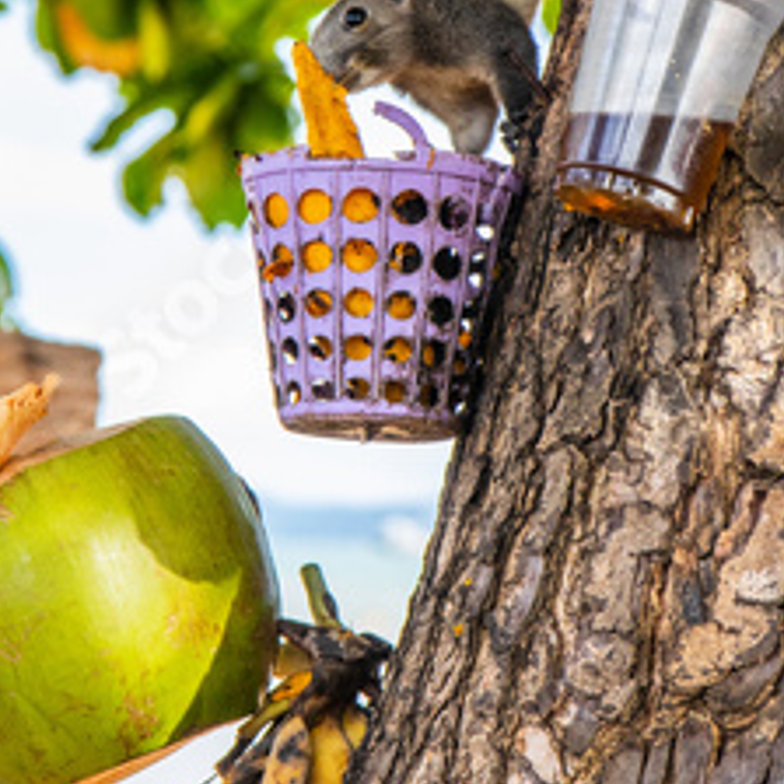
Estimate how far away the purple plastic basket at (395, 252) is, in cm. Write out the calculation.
Edges: (378, 104), (378, 442)
True size ≈ 12.7 cm
Size in pixels = 442 − 104 = 338 px
Focal length ≈ 5000 px
Depth = focal length × true size ÷ size in pixels = 5000 × 12.7 ÷ 338 = 187.9 cm
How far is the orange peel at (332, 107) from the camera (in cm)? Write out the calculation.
Edges: (303, 42), (334, 158)
True size ≈ 4.6 cm
Size in pixels = √((334 − 303)² + (158 − 42)²) = 120 px
Depth = focal length × true size ÷ size in pixels = 5000 × 4.6 ÷ 120 = 191.7 cm
